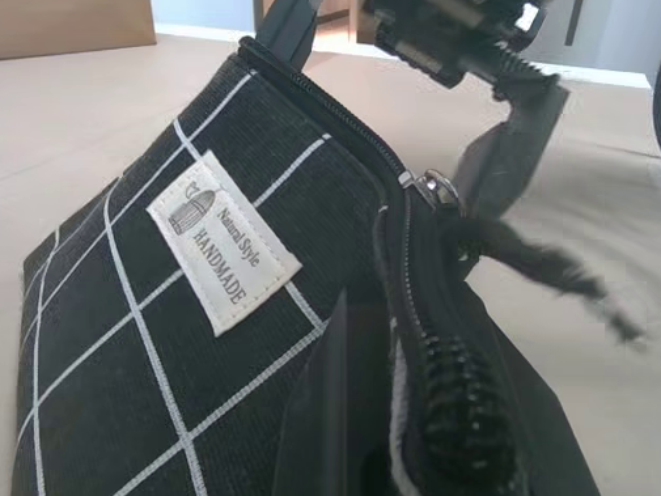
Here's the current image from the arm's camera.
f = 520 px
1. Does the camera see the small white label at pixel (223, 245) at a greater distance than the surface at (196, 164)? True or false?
false
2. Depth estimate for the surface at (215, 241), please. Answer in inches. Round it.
5
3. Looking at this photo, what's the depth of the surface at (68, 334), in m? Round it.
0.16
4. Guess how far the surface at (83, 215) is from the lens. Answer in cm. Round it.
20
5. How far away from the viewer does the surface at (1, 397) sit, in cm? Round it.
16
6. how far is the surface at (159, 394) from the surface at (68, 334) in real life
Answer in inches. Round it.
2
